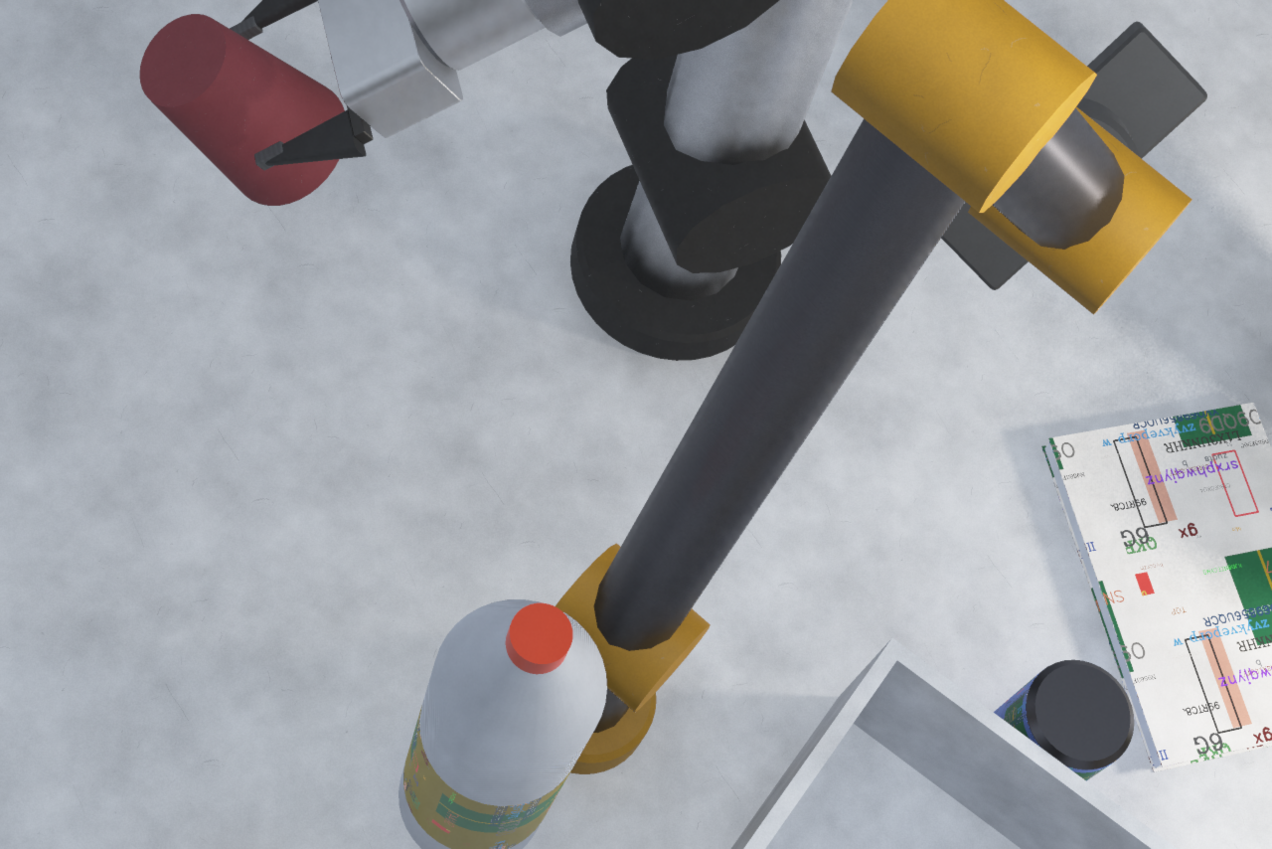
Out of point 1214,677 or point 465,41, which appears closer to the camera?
point 465,41

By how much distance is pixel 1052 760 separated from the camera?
1208 millimetres

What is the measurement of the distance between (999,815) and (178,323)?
60.3 centimetres

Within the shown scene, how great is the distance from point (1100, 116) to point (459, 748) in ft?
1.413

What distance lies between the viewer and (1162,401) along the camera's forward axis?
4.787 ft

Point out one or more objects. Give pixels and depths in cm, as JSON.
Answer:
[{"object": "cup", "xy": [237, 104], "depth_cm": 99.8}]

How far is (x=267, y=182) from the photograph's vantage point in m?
1.044

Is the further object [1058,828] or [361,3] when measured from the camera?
[1058,828]

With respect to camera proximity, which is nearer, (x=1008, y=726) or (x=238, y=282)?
(x=1008, y=726)

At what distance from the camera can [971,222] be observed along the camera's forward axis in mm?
1008

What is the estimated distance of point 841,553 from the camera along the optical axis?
53.92 inches

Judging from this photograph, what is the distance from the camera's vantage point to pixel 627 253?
1378 mm

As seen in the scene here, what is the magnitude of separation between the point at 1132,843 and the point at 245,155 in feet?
2.065

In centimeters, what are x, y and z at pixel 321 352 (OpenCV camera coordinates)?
(-20.4, -4.7, 136.3)

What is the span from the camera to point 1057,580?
4.558ft

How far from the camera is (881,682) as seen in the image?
1.251 m

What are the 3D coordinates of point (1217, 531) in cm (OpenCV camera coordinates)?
(38.9, 7.2, 140.8)

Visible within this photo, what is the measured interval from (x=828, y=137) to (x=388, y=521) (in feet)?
1.419
